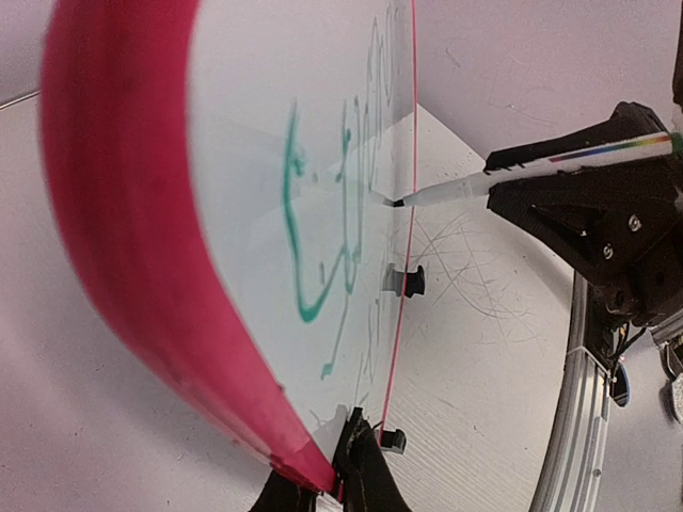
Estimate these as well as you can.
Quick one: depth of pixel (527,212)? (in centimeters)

13.3

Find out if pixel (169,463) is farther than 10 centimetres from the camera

Yes

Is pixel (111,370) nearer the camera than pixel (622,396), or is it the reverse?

pixel (111,370)

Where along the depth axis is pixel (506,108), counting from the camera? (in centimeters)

57.8

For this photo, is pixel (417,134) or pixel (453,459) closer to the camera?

pixel (453,459)

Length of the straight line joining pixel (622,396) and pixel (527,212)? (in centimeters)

52.2

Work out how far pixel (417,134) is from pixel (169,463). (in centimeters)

55.3

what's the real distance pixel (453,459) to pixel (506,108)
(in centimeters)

57.8

